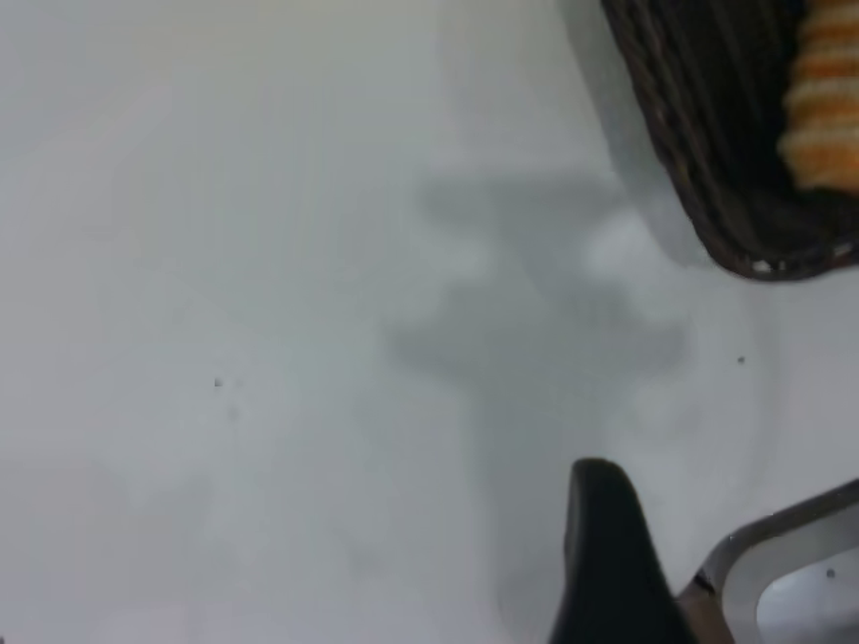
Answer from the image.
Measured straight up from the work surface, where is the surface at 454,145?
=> 0.0 cm
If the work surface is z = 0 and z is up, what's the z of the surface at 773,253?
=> 10.0 cm
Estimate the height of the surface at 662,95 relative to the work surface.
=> 8.7 cm
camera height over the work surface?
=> 46.2 cm
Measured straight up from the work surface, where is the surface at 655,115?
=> 8.2 cm
